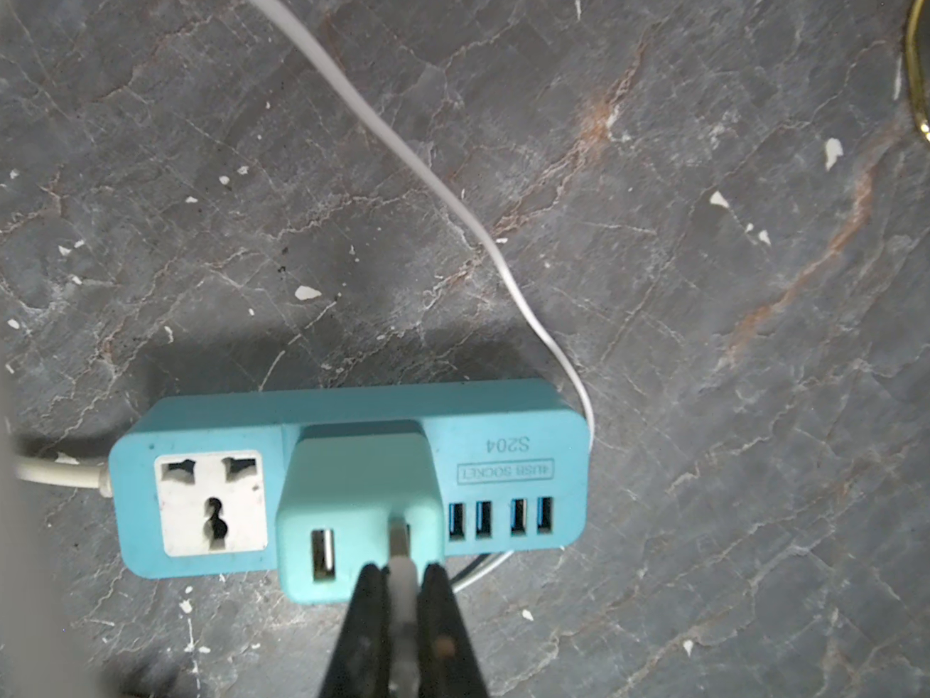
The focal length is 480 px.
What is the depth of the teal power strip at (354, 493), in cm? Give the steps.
Physical size ≈ 15.7 cm
Edges: (115, 505), (586, 482)
Size in pixels = sqrt((586 - 115)^2 + (505 - 482)^2) = 472 px
Depth = focal length * physical size / size in pixels = 480 * 15.7 / 472 = 16.0 cm
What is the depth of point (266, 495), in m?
0.158
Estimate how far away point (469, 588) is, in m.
0.206
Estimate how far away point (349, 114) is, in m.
0.169
